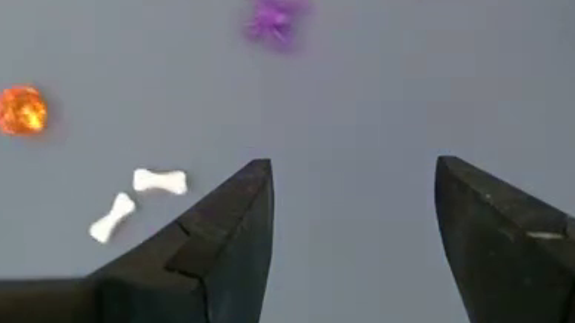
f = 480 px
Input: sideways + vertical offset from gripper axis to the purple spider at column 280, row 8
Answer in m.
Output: left 0.022 metres; up 0.022 metres
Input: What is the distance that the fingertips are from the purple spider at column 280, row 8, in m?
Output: 0.125 metres
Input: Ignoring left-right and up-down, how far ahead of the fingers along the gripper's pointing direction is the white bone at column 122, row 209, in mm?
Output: 97 millimetres
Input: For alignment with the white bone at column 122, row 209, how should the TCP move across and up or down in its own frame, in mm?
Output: left 97 millimetres; down 68 millimetres
